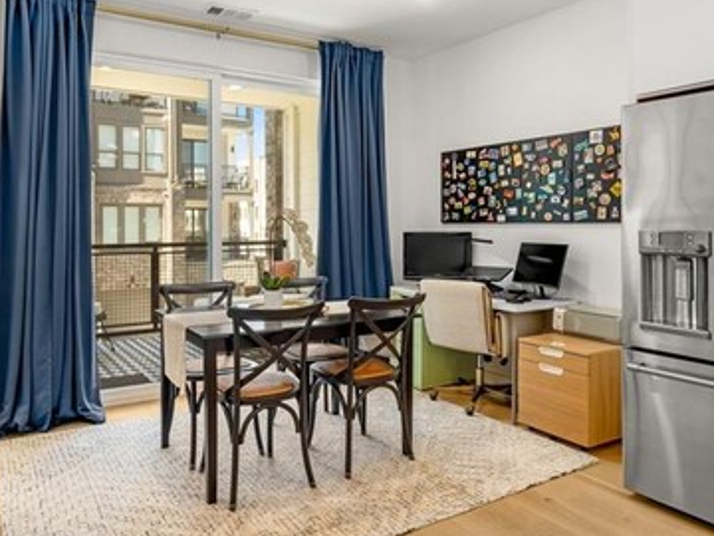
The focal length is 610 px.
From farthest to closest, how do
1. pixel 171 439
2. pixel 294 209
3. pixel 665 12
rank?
pixel 294 209, pixel 171 439, pixel 665 12

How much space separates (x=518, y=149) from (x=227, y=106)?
221 centimetres

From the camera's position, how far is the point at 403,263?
5169 mm

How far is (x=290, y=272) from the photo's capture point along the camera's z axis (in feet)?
10.5

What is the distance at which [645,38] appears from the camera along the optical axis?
278 cm

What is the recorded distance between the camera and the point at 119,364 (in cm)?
445

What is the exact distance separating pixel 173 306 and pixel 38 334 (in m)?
0.81

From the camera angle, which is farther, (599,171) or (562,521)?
(599,171)

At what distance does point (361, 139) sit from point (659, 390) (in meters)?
2.99

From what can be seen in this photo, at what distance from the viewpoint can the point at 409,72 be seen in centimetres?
547

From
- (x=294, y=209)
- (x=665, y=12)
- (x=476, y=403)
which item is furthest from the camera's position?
(x=294, y=209)

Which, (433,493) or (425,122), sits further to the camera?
(425,122)

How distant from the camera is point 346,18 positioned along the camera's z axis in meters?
4.37

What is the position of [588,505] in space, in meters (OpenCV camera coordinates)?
(0.99, 1.02, 2.87)

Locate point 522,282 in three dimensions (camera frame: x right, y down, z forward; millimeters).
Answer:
(1129, 89, 4375)

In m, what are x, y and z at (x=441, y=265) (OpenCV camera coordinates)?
(0.64, -0.04, 4.86)

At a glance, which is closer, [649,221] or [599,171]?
[649,221]

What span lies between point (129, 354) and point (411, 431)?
2.39 metres

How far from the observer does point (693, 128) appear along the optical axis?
2578 millimetres

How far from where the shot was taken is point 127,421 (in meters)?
3.68

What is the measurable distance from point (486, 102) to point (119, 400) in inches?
137

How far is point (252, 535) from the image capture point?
96.1 inches

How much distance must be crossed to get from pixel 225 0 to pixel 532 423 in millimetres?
3267
